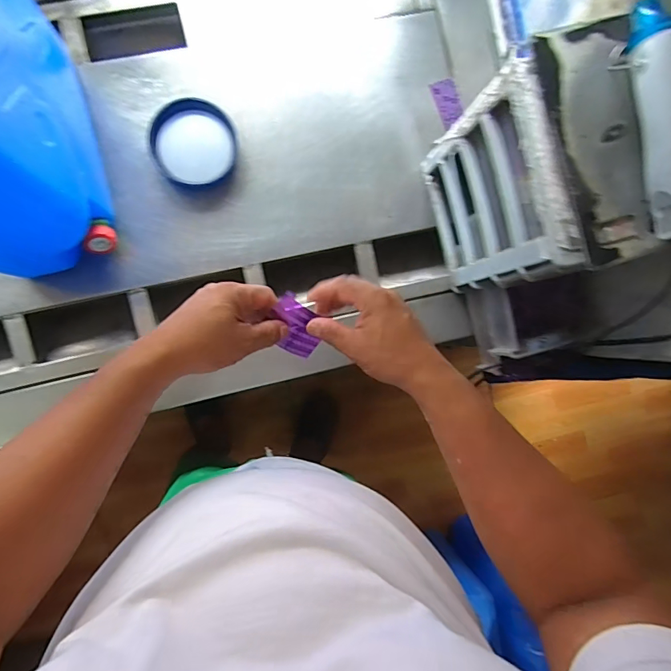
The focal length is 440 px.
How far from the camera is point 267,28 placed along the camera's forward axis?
65.3cm

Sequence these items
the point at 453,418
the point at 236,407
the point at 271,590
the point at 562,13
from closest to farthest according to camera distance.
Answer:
1. the point at 271,590
2. the point at 453,418
3. the point at 562,13
4. the point at 236,407

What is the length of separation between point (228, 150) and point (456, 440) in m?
0.511

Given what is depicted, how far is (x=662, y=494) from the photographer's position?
1269 mm

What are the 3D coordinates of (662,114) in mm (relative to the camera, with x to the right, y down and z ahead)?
(310, -208, 429)

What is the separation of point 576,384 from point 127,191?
1.220m

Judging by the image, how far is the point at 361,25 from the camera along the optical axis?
2.219ft

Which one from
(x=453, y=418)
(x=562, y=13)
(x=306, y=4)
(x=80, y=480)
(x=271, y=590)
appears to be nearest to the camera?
(x=271, y=590)

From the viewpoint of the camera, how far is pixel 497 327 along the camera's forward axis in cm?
61.9

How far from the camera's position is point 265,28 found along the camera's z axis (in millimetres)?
653

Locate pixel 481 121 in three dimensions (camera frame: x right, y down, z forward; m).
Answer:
(0.165, -0.241, 0.509)

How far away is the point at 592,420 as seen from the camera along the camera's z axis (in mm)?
1282

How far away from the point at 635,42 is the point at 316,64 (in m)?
0.412

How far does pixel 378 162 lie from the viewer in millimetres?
675

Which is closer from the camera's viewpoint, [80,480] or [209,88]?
[80,480]

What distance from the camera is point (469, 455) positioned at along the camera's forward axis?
1.141ft

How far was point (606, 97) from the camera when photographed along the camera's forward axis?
45.4 cm

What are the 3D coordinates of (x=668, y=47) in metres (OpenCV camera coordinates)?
(0.303, -0.261, 0.414)

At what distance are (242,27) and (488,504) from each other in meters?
0.702

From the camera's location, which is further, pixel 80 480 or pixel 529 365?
pixel 529 365

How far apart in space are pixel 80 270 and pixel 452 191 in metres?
0.539

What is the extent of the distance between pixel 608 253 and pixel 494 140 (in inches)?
6.93

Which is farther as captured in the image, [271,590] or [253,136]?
[253,136]
